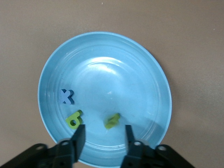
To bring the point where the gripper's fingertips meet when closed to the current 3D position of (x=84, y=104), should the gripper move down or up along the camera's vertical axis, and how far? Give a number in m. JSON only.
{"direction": "up", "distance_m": 0.031}

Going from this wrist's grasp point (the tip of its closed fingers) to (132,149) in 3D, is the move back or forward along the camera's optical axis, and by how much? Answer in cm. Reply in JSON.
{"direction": "back", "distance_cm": 5.7}

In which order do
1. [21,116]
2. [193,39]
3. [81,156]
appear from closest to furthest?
[193,39] < [81,156] < [21,116]

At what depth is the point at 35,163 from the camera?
9.8 cm

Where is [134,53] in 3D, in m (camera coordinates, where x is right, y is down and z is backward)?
(0.029, -0.043, -0.181)

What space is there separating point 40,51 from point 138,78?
0.575ft

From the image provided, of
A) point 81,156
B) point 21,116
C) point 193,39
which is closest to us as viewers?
point 193,39

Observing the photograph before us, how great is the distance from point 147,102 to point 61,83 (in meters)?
0.139

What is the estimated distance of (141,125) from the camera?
0.200m

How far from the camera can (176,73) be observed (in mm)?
188

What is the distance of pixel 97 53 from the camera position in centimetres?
20.0

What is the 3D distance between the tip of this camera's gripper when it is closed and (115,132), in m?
0.054

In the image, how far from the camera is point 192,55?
7.10 inches

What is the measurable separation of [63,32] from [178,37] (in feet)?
0.572

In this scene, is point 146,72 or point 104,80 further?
point 104,80

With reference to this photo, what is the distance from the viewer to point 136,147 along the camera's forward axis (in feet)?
0.363

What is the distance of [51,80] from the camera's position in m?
0.217

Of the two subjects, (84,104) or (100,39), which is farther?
(84,104)

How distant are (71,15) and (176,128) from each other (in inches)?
9.28

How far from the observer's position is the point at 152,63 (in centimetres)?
17.2

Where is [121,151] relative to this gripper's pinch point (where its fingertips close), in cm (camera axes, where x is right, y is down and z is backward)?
(2.3, 4.0, -4.3)

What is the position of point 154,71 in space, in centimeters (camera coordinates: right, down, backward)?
(5.3, -1.8, -17.6)

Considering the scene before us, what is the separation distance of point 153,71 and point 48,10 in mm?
195

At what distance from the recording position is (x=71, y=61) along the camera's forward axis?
211 mm

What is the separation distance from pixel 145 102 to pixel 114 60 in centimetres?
7.6

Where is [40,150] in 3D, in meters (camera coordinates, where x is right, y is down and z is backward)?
(-0.056, 0.050, -0.104)

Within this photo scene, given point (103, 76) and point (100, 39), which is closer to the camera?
point (100, 39)
